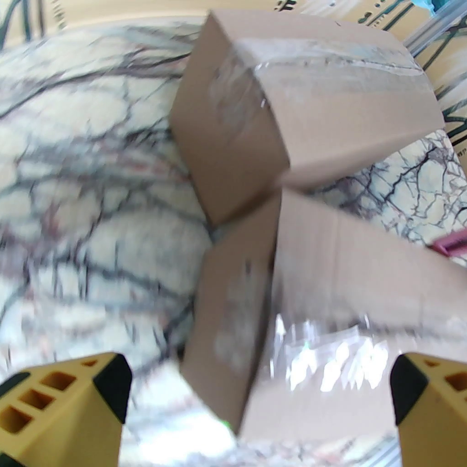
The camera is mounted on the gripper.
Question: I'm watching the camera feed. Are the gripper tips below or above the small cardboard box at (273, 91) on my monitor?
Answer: below

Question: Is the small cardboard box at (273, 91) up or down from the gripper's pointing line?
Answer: up

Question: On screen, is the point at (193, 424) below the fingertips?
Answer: yes

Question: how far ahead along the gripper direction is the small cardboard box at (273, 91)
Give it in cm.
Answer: 12.5 cm

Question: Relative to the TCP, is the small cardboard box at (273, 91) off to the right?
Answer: yes

